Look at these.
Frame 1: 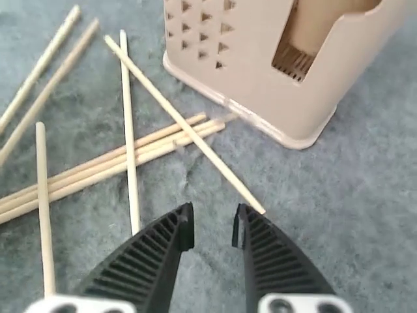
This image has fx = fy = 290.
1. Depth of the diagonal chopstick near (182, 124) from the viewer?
226 millimetres
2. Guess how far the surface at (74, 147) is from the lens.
214 millimetres
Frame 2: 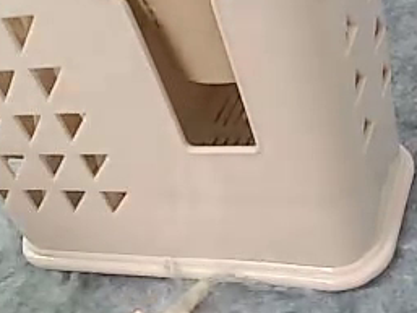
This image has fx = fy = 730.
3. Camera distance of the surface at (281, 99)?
188 millimetres
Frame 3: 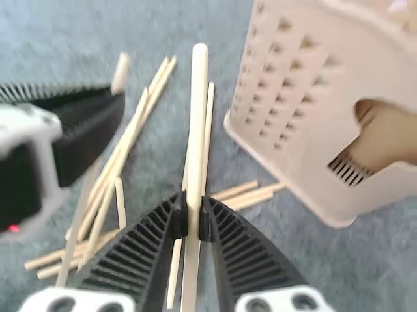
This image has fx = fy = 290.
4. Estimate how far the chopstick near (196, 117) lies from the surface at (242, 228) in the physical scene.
55 millimetres
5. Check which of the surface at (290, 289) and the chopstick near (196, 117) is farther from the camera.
The chopstick near (196, 117)
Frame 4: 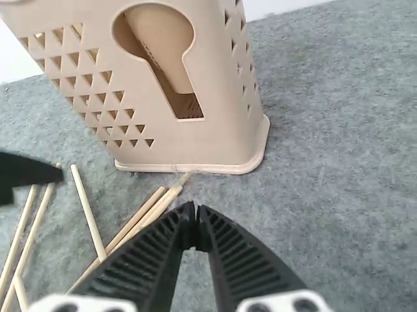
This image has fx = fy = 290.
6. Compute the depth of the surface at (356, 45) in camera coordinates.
300 millimetres
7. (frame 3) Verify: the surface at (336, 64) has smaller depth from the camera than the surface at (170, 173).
Yes
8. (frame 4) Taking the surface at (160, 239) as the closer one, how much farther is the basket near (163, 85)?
92 millimetres
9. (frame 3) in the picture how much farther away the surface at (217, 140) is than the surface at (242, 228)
168 millimetres
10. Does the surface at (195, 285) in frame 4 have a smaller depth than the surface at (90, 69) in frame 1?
Yes
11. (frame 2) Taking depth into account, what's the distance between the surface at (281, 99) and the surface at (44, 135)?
82 millimetres
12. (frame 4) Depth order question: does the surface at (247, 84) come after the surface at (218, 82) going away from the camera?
Yes
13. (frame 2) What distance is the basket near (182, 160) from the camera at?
217 millimetres
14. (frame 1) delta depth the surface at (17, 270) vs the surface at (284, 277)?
89 millimetres
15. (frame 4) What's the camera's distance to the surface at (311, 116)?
257 millimetres
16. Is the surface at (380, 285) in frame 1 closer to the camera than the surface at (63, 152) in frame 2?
Yes
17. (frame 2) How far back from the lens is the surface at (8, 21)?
204 millimetres
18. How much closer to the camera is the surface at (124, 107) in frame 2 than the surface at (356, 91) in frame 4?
50 millimetres
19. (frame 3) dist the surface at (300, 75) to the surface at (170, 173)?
141 millimetres
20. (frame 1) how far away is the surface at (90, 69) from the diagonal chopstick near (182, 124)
94 millimetres
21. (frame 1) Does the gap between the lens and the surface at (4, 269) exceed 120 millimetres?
Yes
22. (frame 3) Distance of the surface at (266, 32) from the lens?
171 millimetres
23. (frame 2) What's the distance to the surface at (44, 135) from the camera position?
233 millimetres
